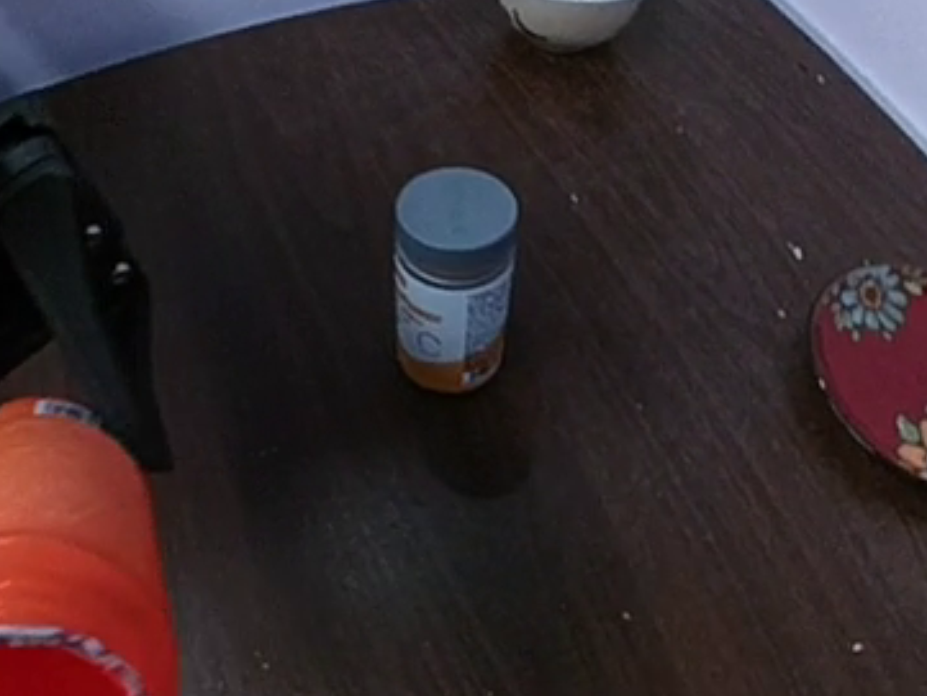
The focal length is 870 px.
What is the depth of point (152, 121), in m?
0.523
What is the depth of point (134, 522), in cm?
15.2
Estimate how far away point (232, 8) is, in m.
0.608
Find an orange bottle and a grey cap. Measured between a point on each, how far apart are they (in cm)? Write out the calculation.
Orange bottle: at (32, 640), depth ≈ 10.8 cm
Grey cap: at (453, 214), depth ≈ 35.1 cm
Difference across the image ≈ 13.7 cm
Depth difference = 35.1 − 10.8 = 24.3 cm
Total distance = √(difference across the image² + depth difference²) = √(13.7² + 24.3²) = 27.9 cm
